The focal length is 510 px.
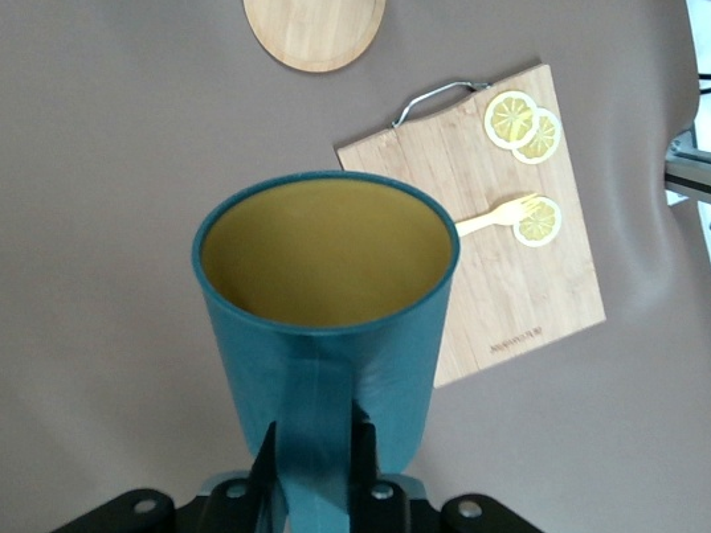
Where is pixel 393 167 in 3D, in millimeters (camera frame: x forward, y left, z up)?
(556, -41, 107)

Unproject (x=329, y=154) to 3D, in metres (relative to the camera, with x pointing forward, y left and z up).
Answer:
(0.560, 0.029, 0.122)

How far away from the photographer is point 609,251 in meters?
0.63

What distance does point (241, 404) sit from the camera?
154 millimetres

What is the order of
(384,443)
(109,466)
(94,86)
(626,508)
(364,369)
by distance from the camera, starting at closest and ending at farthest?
(364,369) < (384,443) < (94,86) < (109,466) < (626,508)

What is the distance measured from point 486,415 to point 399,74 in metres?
0.46

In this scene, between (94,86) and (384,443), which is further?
(94,86)

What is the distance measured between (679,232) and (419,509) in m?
0.65

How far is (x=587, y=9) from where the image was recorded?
1.757 ft

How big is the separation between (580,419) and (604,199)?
0.32 metres

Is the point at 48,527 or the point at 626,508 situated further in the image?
the point at 626,508

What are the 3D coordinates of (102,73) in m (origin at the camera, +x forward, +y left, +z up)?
(0.507, 0.250, 0.191)

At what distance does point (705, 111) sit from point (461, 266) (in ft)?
1.10

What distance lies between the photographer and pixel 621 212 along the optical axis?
0.61 m

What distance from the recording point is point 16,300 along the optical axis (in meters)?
0.58

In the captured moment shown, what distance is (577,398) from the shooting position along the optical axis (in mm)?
711

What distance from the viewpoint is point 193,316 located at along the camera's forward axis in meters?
0.61

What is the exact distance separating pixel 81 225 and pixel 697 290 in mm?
758

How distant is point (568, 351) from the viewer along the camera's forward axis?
2.229ft

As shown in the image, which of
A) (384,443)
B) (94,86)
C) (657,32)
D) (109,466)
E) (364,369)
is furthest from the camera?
(109,466)

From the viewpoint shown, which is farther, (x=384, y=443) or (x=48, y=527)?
(x=48, y=527)

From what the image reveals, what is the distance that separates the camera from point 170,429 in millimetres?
659

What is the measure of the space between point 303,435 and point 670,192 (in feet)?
2.08
